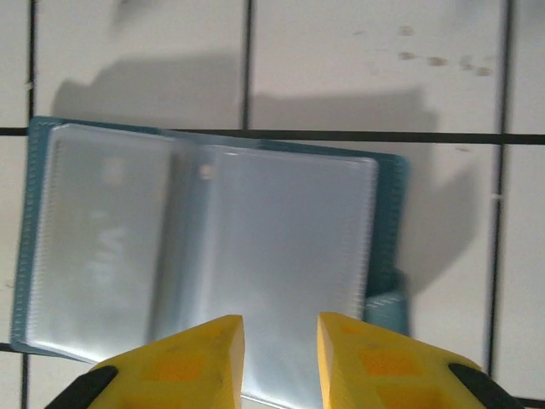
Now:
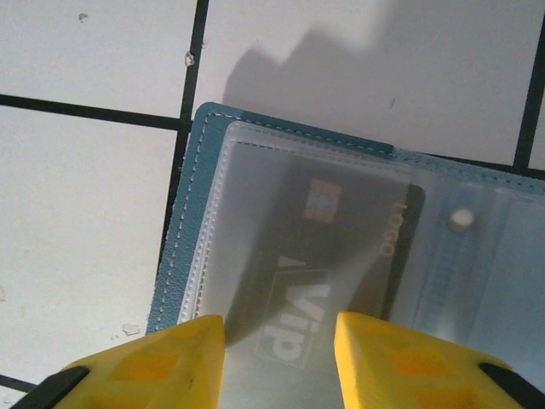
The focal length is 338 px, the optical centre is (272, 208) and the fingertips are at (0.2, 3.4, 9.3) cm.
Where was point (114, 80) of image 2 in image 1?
out of view
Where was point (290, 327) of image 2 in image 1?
[103, 260]
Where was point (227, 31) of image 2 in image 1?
[51, 64]
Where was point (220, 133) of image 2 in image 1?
[45, 136]
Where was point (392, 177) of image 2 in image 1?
[160, 148]
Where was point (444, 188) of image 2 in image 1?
[192, 152]
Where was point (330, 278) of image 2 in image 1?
[124, 223]
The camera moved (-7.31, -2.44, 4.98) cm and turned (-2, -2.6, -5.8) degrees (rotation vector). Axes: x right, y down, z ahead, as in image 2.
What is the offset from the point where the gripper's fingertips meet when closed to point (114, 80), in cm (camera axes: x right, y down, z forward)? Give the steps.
In image 1: out of view, so can't triangulate
Depth: about 11.1 cm
Right of the camera = (x - centre x) * depth / focal length = (114 - 272) * 11.1 / 338 = -5.2 cm
Down from the camera = (y - centre y) * depth / focal length = (80 - 208) * 11.1 / 338 = -4.2 cm
From the fingertips = (right, down, depth) - fingertips = (-5.2, -4.2, 11.1) - (0.2, 3.4, 9.3) = (-5.4, -7.6, 1.8) cm
Would closing now pinch that exact spot? no
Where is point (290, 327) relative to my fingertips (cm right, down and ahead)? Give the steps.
In image 1: (103, 260)
Lens distortion: small
With the camera's turn undone = (103, 260) rotated by (2, 2.6, 5.8) degrees = (119, 231)
Shift in x = 119 - 290 = -171 px
Pixels from centre = 119 - 272 = -153 px
Depth = (focal length * move right - pixels from centre * move ahead) / shift = (338 * (-7.31) - (-153) * 4.98) / (-171) = (-2470.78 - (-761.94)) / (-171) = -1708.84 / (-171) = 10.0 cm
Right of the camera = (x - centre x) * depth / focal length = (290 - 272) * 10.0 / 338 = 0.5 cm
Down from the camera = (y - centre y) * depth / focal length = (327 - 208) * 10.0 / 338 = 3.5 cm
From the fingertips = (right, down, depth) - fingertips = (0.5, 3.5, 10.0) - (0.2, 3.4, 9.3) = (0.3, 0.1, 0.7) cm
Would closing now pinch that exact spot? maybe
